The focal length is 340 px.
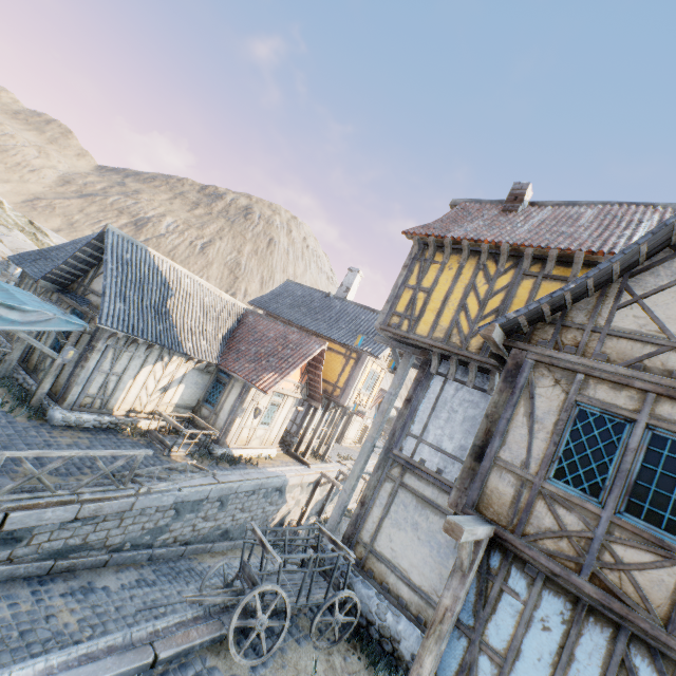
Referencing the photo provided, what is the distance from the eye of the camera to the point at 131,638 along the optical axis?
533 cm

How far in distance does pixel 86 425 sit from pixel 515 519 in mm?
12688

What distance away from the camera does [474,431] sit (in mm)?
8195

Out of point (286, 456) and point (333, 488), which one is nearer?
point (286, 456)

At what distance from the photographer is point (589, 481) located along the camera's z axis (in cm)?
488

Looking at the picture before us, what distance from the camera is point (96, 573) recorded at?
845cm

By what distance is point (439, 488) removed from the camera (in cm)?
816

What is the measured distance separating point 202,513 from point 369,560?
6.22 m

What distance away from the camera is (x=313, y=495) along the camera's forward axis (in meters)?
18.4

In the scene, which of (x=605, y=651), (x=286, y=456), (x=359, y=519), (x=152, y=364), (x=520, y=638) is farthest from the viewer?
(x=286, y=456)

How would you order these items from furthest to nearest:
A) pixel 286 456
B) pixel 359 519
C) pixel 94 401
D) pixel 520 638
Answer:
1. pixel 286 456
2. pixel 94 401
3. pixel 359 519
4. pixel 520 638

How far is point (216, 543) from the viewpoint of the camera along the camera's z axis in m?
12.6

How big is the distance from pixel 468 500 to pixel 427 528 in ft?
9.66

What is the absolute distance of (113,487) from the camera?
27.9 ft

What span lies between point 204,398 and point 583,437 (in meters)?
14.1

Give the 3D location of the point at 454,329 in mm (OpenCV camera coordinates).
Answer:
(3024, -233, 8758)

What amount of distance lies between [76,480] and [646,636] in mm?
11145

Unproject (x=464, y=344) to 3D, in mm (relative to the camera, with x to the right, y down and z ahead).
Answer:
(3151, 171, 8438)

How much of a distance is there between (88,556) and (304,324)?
46.4 feet

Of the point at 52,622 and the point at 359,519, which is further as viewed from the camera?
the point at 359,519

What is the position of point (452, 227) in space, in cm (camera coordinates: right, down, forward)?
(345, -332, 1016)

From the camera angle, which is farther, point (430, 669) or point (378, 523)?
point (378, 523)

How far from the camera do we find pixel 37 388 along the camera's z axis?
10672 millimetres
